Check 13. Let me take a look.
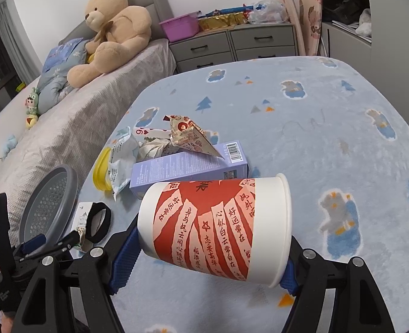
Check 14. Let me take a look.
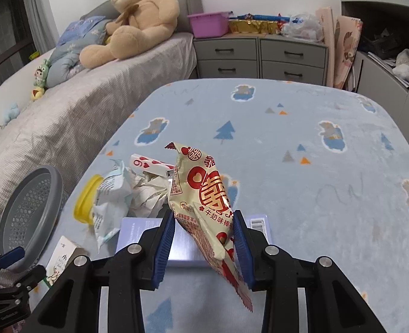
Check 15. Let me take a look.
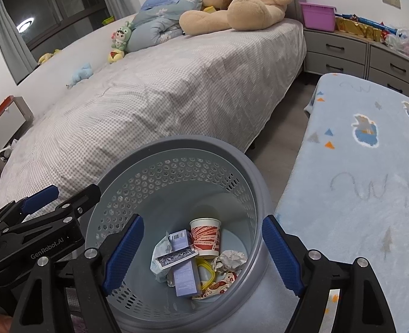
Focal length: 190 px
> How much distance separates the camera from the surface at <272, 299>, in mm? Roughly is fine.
Roughly 126 millimeters.
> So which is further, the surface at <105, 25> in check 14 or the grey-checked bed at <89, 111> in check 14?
The surface at <105, 25> in check 14, it's more distant.
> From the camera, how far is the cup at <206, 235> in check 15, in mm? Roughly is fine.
The depth is 371 millimeters.
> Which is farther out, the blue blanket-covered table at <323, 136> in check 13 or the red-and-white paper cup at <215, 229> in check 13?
The farther one is the blue blanket-covered table.
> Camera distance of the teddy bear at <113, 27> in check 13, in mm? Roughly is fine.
I'd say 968 millimeters.
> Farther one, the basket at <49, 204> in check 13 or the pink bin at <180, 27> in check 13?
The pink bin is the more distant one.
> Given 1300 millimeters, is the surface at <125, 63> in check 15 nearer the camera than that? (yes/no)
Yes
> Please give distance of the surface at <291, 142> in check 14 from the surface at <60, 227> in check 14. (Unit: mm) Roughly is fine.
Estimated: 413 millimeters.
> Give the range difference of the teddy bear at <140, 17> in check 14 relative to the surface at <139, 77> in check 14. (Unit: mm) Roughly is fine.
The teddy bear at <140, 17> in check 14 is farther by 161 millimeters.
